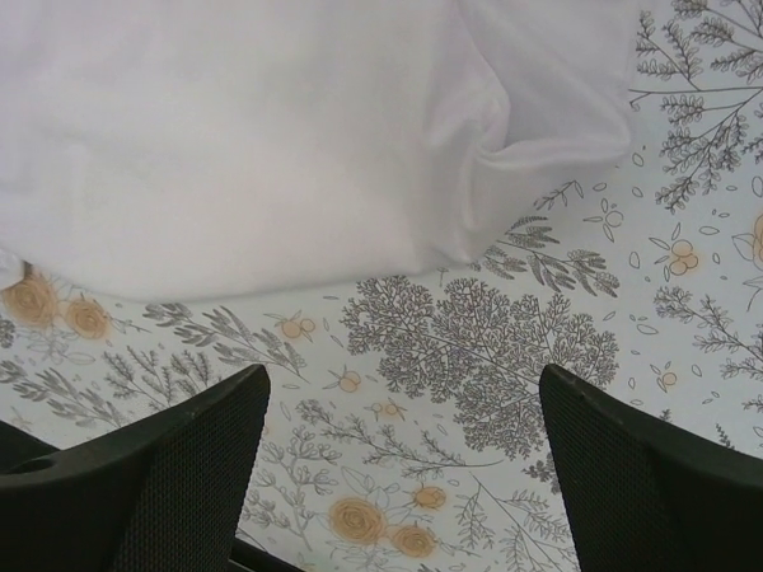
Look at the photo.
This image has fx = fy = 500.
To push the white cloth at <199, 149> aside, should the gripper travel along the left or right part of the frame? left
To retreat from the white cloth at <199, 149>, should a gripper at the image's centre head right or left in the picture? right
